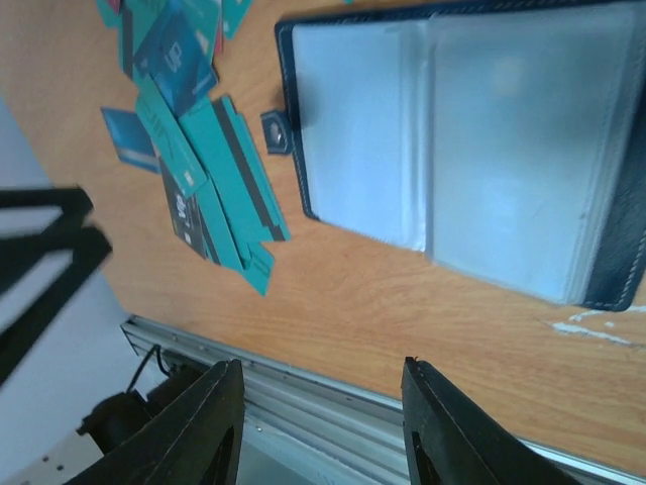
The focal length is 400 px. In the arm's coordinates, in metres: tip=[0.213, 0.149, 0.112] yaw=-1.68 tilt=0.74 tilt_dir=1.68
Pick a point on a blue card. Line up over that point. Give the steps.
Blue card: at (169, 55)
Where the gripper would land: (480, 229)
Gap right in the picture ~ -0.218 m
Gap up in the picture ~ 0.038 m
Picture right, in the arm's axes = (cos(yaw), sin(yaw)) = (cos(-1.68), sin(-1.68)) = (-0.109, -0.994)
Picture up, in the arm's axes = (-sin(yaw), cos(yaw)) = (0.994, -0.109)
Move = gap right * picture right + gap up * picture up = -0.218 * (-0.109, -0.994) + 0.038 * (0.994, -0.109) = (0.062, 0.213) m
New position = tip + move = (0.213, 0.149) + (0.062, 0.213) = (0.275, 0.362) m
Distance to move = sqrt(0.062**2 + 0.213**2) = 0.222 m
Already lined up (within 0.02 m)? 0.222 >= 0.02, so no
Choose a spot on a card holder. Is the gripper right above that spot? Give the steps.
Card holder: at (431, 115)
Where the gripper would land: (480, 229)
Gap right in the picture ~ -0.027 m
Gap up in the picture ~ 0.038 m
Picture right, in the arm's axes = (cos(yaw), sin(yaw)) = (cos(-1.68), sin(-1.68)) = (-0.109, -0.994)
Picture up, in the arm's axes = (-sin(yaw), cos(yaw)) = (0.994, -0.109)
Move = gap right * picture right + gap up * picture up = -0.027 * (-0.109, -0.994) + 0.038 * (0.994, -0.109) = (0.041, 0.023) m
New position = tip + move = (0.213, 0.149) + (0.041, 0.023) = (0.254, 0.172) m
Distance to move = sqrt(0.041**2 + 0.023**2) = 0.047 m
Lined up (within 0.02 m)? 0.047 >= 0.02, so no
